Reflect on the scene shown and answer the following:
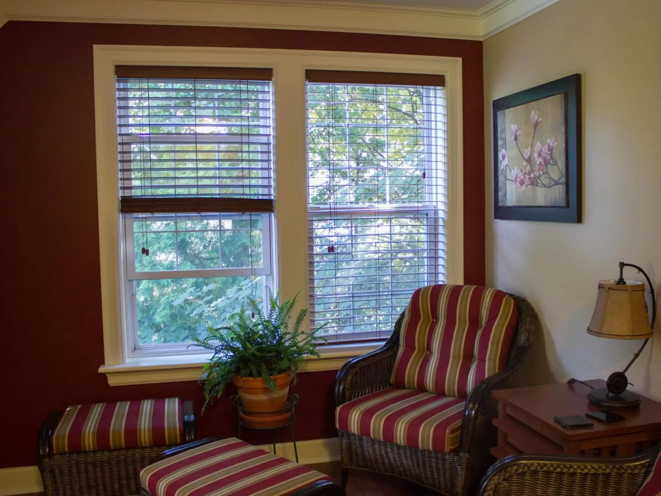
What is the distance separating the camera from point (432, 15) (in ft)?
11.0

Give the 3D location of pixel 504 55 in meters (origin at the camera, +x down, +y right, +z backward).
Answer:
(-1.04, 0.94, -3.25)

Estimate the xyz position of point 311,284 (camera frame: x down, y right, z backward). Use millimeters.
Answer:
(202, -105, -3400)

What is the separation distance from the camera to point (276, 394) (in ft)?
9.49

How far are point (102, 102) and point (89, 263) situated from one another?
32.4 inches

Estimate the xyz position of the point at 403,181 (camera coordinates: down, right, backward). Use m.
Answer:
(-0.38, 0.42, -3.49)

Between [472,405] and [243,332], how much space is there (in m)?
1.11

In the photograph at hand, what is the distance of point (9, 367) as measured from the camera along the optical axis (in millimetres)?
3092

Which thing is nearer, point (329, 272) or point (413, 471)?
point (413, 471)

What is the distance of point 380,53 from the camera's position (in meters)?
3.36

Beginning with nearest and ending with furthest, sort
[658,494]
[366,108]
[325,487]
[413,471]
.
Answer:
[658,494] → [325,487] → [413,471] → [366,108]

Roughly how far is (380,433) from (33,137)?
222cm

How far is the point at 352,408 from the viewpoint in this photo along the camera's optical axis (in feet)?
9.40

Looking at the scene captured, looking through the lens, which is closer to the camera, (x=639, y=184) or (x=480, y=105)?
(x=639, y=184)

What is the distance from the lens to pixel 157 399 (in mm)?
3157

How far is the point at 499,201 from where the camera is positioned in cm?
333

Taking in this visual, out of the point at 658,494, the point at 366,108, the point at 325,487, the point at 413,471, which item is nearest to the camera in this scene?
the point at 658,494

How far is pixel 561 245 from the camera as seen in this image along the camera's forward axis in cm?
282

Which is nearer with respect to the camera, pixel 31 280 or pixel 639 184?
pixel 639 184

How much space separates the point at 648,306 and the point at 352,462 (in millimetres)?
1510

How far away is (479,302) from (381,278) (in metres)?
0.62

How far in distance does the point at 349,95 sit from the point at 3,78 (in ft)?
5.75

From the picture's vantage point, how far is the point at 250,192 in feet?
10.8
